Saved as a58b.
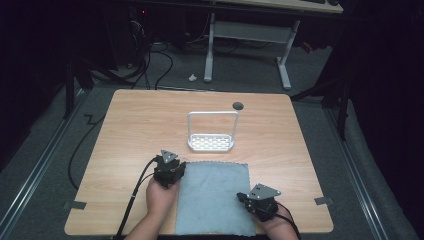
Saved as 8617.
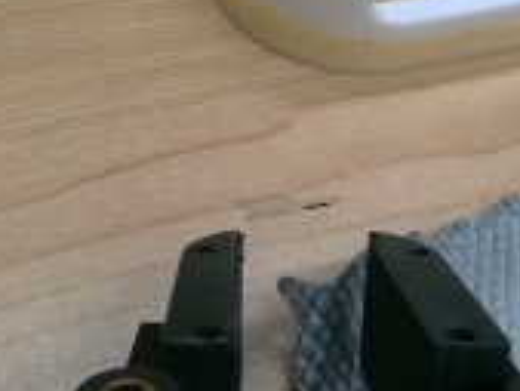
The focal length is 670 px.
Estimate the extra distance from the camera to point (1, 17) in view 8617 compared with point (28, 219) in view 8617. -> Around 30 millimetres
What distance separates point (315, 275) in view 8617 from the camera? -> Around 117 millimetres
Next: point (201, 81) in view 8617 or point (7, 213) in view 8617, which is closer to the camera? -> Point (7, 213) in view 8617
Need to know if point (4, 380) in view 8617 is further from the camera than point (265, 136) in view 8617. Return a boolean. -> False
